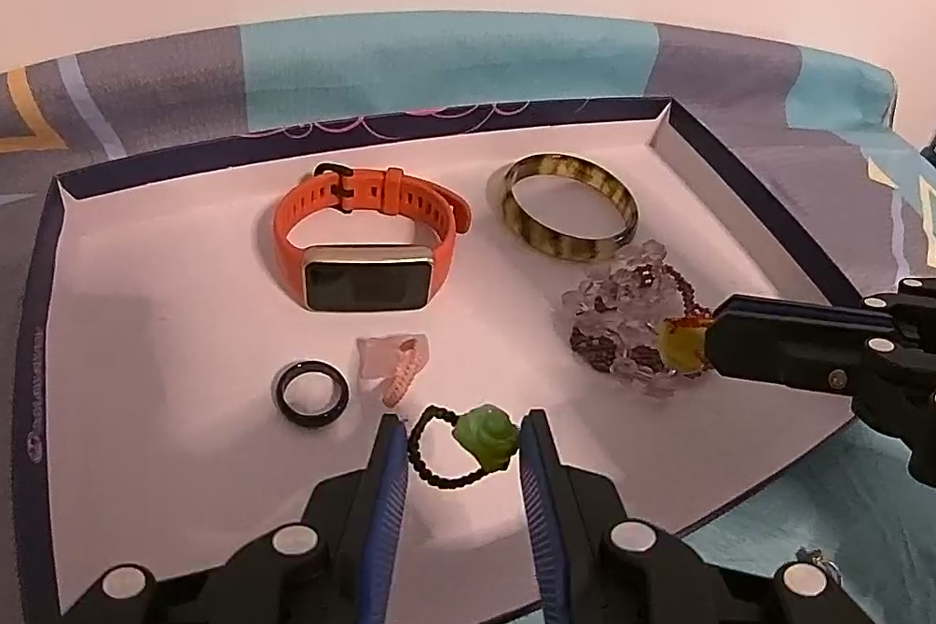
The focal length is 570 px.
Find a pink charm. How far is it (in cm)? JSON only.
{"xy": [397, 356], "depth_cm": 17.7}
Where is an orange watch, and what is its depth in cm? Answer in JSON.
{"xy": [324, 276], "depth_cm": 17.8}
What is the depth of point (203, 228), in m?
0.207
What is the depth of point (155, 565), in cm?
12.4
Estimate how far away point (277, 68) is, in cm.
25.5
